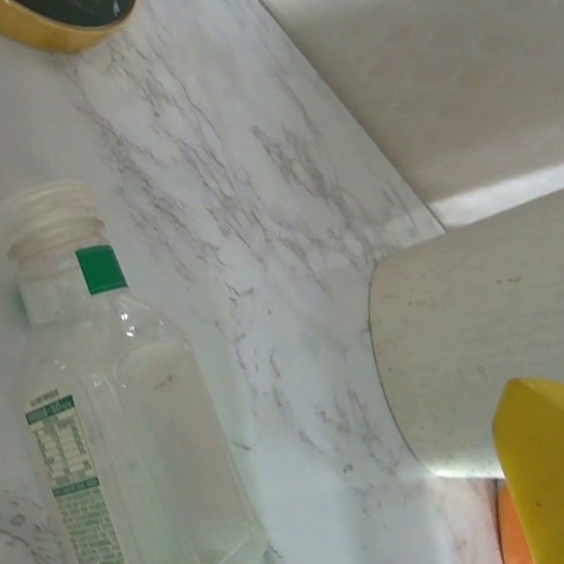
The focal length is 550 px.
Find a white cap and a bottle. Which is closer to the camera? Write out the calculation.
White cap: pixel (50, 215), depth ≈ 21.1 cm
Bottle: pixel (143, 493), depth ≈ 18.0 cm
Comparison: 18.0 < 21.1
Closer to the camera: bottle
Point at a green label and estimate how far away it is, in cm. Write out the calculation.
Location: (99, 264)
Opposite edges: (93, 246), (108, 290)
Apparent size = √((108 − 93)² + (290 − 246)²) = 46 px
Real size ≈ 1.8 cm
Depth = focal length × real size / apparent size = 550 × 1.8 / 46 = 21.5 cm
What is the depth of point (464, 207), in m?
0.764
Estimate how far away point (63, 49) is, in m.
0.290
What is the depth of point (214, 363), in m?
0.310
